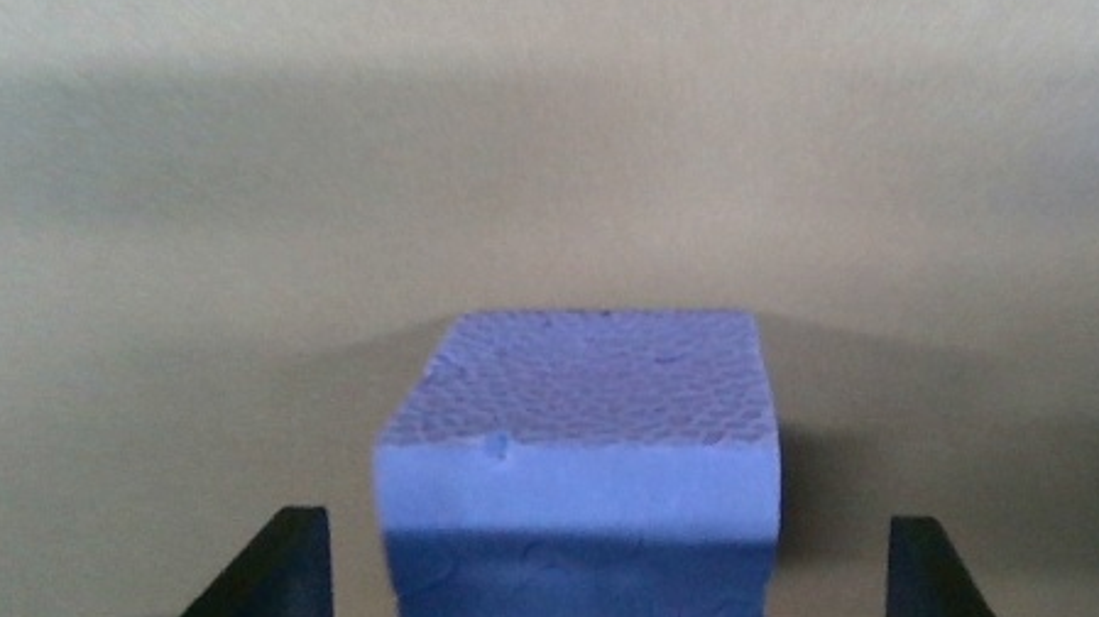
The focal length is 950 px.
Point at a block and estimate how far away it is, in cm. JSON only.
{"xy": [578, 459], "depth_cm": 13.0}
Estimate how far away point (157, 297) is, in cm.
19.1
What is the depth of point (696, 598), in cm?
13.3
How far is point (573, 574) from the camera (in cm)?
13.3
